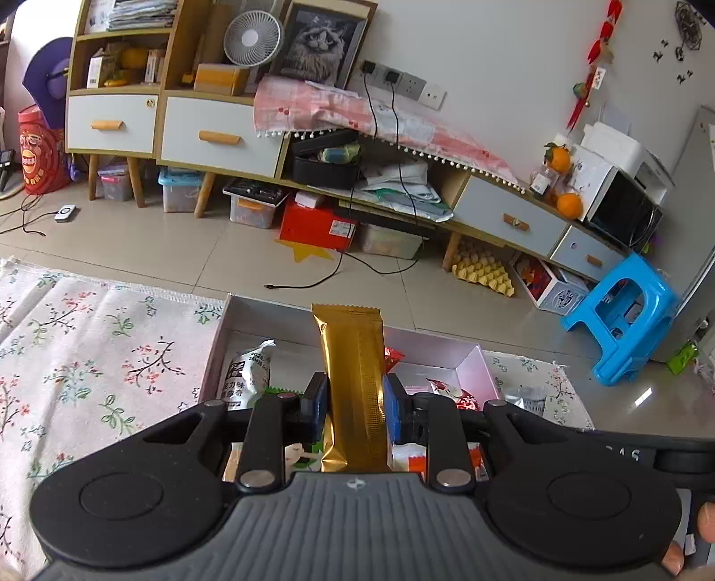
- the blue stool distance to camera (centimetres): 122.0
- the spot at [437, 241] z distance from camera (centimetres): 126.0
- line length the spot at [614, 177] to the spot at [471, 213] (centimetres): 60.1
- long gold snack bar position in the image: [352, 371]
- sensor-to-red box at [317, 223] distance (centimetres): 100.2
